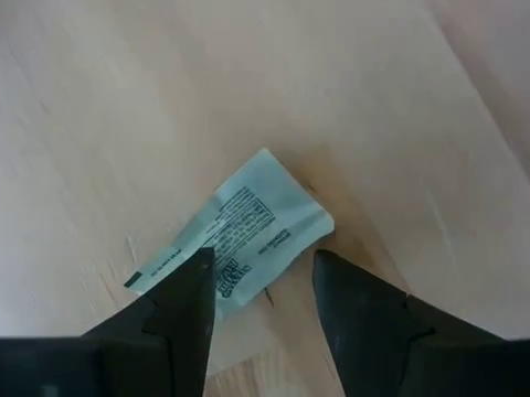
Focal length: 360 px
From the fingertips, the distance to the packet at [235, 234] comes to 1.3 centimetres.
